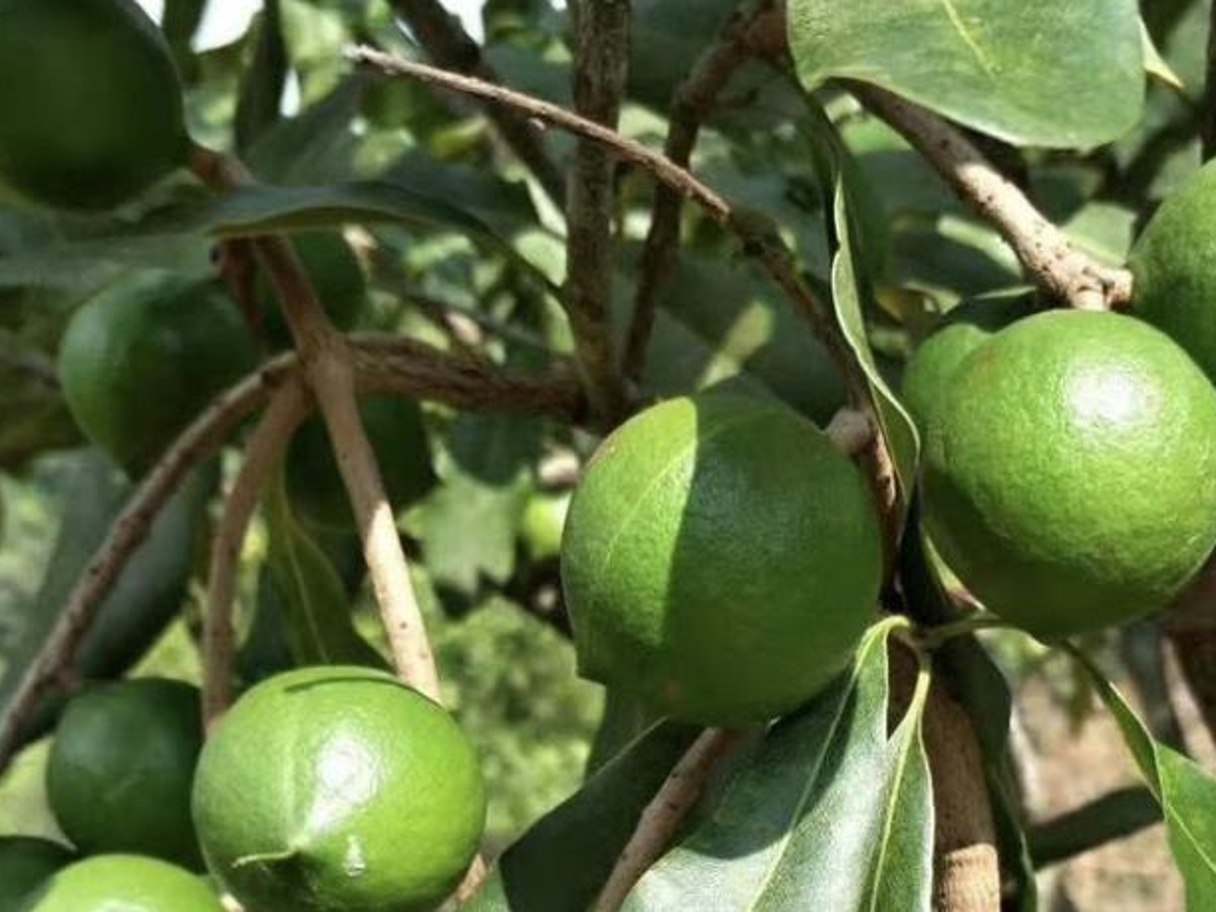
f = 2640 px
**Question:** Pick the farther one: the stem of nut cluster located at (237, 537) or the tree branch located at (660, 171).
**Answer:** The stem of nut cluster

